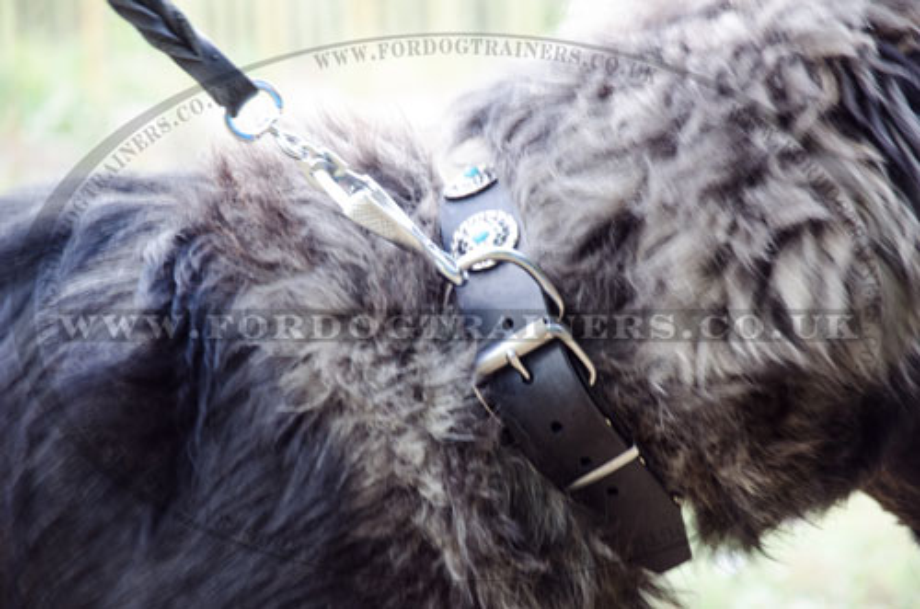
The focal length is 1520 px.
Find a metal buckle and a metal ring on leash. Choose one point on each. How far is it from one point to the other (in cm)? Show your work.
Metal buckle: pixel (527, 346), depth ≈ 66.8 cm
Metal ring on leash: pixel (256, 113), depth ≈ 73.1 cm
Gap in the image plane ≈ 16.9 cm
Depth gap = 73.1 − 66.8 = 6.3 cm
Distance = √(gap in the image plane² + depth gap²) = √(16.9² + 6.3²) = 18.0 cm
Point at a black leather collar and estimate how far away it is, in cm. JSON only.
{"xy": [562, 405], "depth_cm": 66.7}
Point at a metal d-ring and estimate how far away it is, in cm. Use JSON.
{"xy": [516, 262], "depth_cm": 67.3}
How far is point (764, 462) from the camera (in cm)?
68.7
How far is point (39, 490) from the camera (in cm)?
71.6
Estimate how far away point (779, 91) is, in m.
0.67
